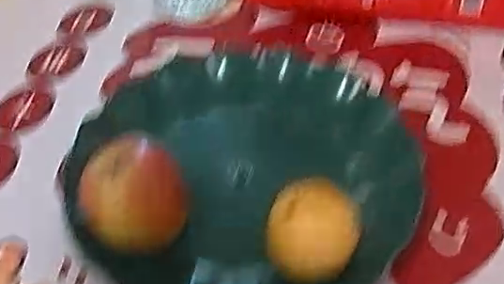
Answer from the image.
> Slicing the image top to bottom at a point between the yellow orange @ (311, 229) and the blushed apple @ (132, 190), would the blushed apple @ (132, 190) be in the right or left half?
left
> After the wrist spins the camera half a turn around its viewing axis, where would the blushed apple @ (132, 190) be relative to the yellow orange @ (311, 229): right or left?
right
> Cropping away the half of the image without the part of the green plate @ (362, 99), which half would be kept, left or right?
right
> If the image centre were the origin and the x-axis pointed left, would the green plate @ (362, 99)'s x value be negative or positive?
negative
